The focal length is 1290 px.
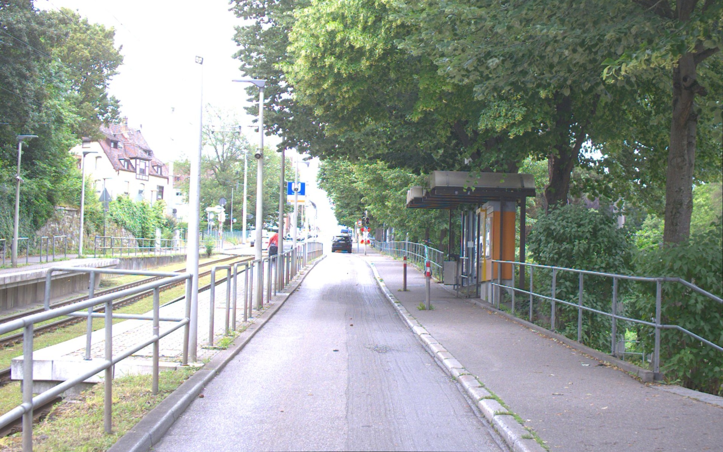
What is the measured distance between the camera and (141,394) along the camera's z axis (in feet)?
35.1

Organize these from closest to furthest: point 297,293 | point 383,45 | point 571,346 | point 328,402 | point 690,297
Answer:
point 328,402
point 690,297
point 571,346
point 383,45
point 297,293

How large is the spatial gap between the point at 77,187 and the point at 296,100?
2872cm

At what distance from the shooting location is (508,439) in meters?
8.94

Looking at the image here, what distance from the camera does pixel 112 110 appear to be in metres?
79.4

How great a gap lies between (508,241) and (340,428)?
54.6 ft

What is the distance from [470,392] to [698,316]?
281 centimetres

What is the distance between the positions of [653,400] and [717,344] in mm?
2254

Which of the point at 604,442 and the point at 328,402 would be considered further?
the point at 328,402

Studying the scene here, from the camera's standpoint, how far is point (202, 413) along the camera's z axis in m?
10.2

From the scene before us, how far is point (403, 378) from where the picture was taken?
515 inches

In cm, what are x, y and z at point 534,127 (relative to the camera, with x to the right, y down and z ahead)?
(286, -152, 2107)

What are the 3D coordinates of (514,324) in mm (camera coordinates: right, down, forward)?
(2565, 1684, 21234)

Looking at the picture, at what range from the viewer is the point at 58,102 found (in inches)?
1815

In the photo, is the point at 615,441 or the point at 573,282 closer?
the point at 615,441

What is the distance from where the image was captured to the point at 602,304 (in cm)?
2009

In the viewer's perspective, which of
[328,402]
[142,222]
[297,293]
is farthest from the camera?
[142,222]

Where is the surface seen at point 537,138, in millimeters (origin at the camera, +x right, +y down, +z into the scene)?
(3057, -1419, 22140)

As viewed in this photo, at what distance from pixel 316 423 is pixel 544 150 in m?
14.1

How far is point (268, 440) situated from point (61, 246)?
48.7 meters

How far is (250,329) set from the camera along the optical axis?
18.9 m

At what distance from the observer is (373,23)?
2220 centimetres

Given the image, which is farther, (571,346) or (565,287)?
(565,287)
